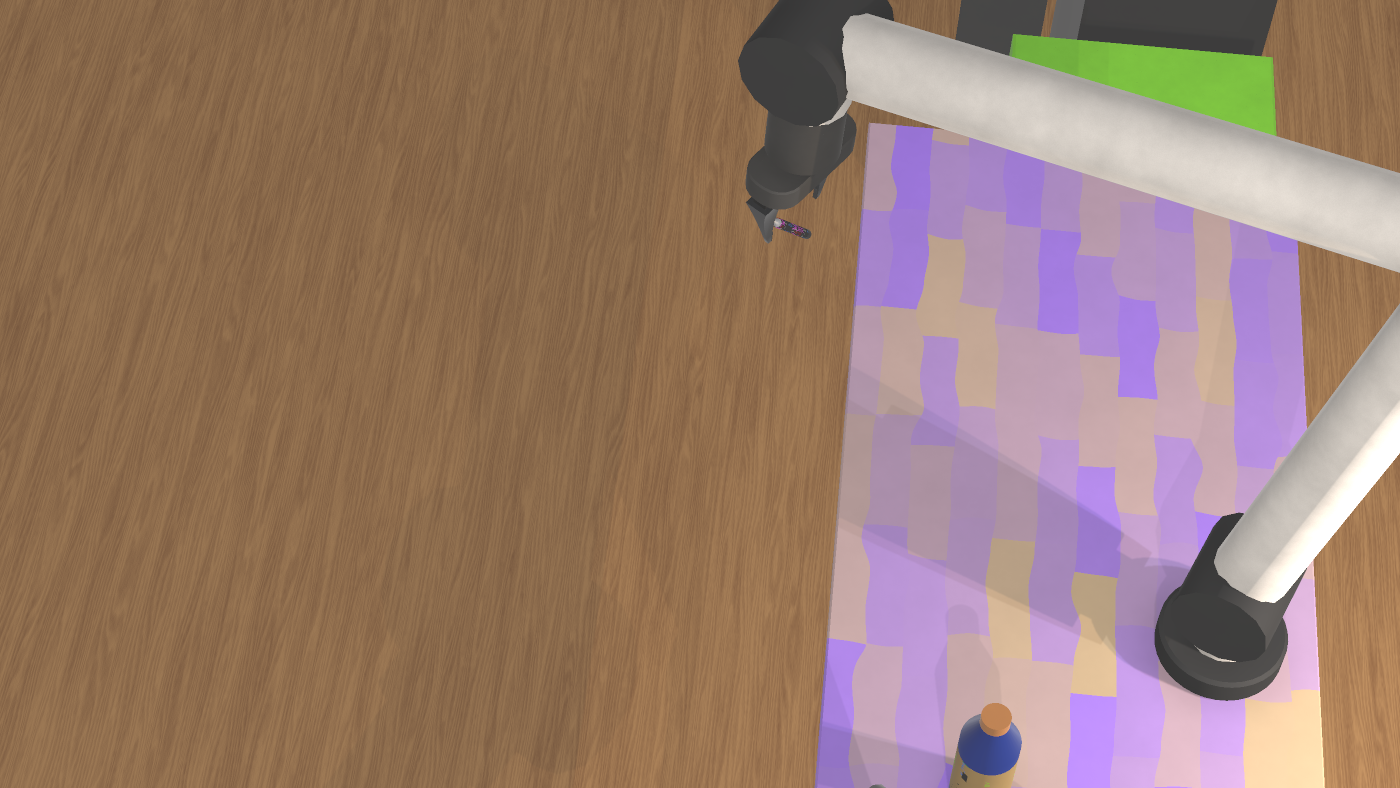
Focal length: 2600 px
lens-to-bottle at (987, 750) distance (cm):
255
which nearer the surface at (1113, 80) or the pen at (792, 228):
pen at (792, 228)
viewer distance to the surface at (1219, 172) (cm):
221
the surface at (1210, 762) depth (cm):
269
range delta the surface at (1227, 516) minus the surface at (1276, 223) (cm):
48
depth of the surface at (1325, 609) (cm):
354
